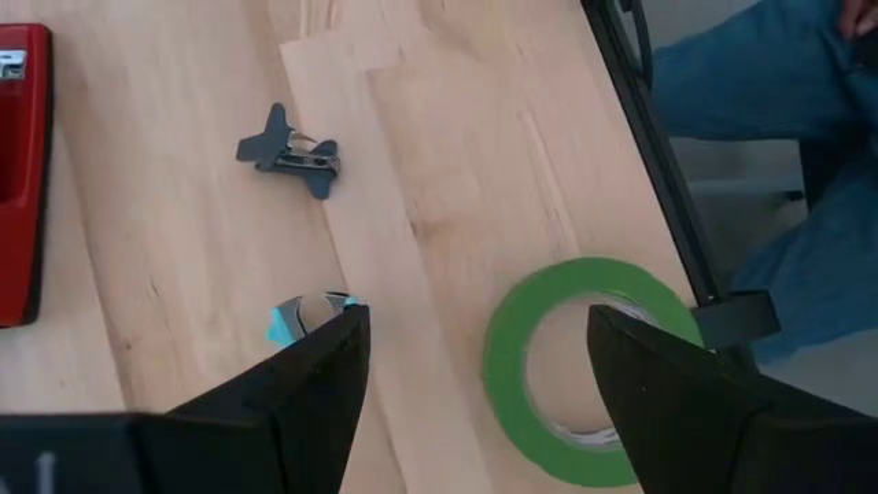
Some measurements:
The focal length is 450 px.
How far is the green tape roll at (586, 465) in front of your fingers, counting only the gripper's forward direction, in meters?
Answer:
0.08m.
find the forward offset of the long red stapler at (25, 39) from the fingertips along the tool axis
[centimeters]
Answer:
19cm.
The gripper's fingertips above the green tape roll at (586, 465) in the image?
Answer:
Yes.
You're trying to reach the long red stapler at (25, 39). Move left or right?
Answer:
Left.
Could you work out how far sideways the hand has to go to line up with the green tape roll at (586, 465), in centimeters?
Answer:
Right 6cm.
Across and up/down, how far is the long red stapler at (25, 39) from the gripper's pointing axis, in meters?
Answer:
Left 0.26m, then up 0.08m.
